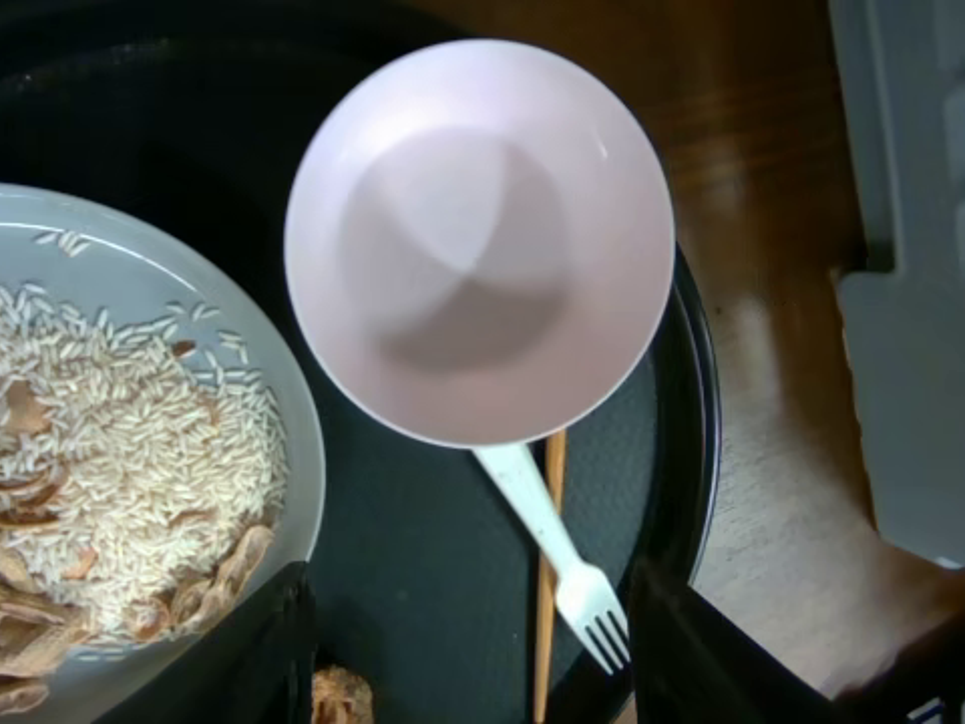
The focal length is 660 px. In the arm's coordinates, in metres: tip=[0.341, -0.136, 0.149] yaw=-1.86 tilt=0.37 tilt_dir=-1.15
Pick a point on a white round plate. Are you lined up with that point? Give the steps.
White round plate: pixel (139, 270)
Going straight down, the gripper lands at: (373, 399)
Gap right in the picture ≈ -0.069 m
Gap up in the picture ≈ 0.036 m
Picture right, in the arm's axes = (cos(yaw), sin(yaw)) = (cos(-1.86), sin(-1.86)) = (-0.285, -0.958)
Picture up, in the arm's axes = (-sin(yaw), cos(yaw)) = (0.958, -0.285)
Move = gap right · picture right + gap up · picture up = -0.069 · (-0.285, -0.958) + 0.036 · (0.958, -0.285) = (0.054, 0.056) m
Target = tip + move = (0.341, -0.136) + (0.054, 0.056) = (0.395, -0.080) m
Length of the move = √(0.054² + 0.056²) = 0.078 m
Lined up (within 0.02 m)? 0.078 ≥ 0.02, so no
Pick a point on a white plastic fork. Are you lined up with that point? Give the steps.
White plastic fork: pixel (590, 610)
Going straight down, the gripper lands at: (373, 399)
Gap right in the picture ≈ 0.100 m
Gap up in the picture ≈ -0.117 m
Picture right, in the arm's axes = (cos(yaw), sin(yaw)) = (cos(-1.86), sin(-1.86)) = (-0.285, -0.958)
Picture up, in the arm's axes = (-sin(yaw), cos(yaw)) = (0.958, -0.285)
Move = gap right · picture right + gap up · picture up = 0.100 · (-0.285, -0.958) + (-0.117) · (0.958, -0.285) = (-0.141, -0.062) m
Target = tip + move = (0.341, -0.136) + (-0.141, -0.062) = (0.200, -0.198) m
Length of the move = √((-0.141)² + (-0.062)²) = 0.154 m
Lined up (within 0.02 m)? 0.154 ≥ 0.02, so no
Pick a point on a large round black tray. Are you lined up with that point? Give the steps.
Large round black tray: pixel (139, 103)
Going straight down, the gripper lands at: (373, 399)
Gap right in the picture ≈ -0.065 m
Gap up in the picture ≈ 0.087 m
Picture right, in the arm's axes = (cos(yaw), sin(yaw)) = (cos(-1.86), sin(-1.86)) = (-0.285, -0.958)
Picture up, in the arm's axes = (-sin(yaw), cos(yaw)) = (0.958, -0.285)
Move = gap right · picture right + gap up · picture up = -0.065 · (-0.285, -0.958) + 0.087 · (0.958, -0.285) = (0.102, 0.037) m
Target = tip + move = (0.341, -0.136) + (0.102, 0.037) = (0.443, -0.099) m
Length of the move = √(0.102² + 0.037²) = 0.109 m
Lined up (within 0.02 m)? 0.109 ≥ 0.02, so no
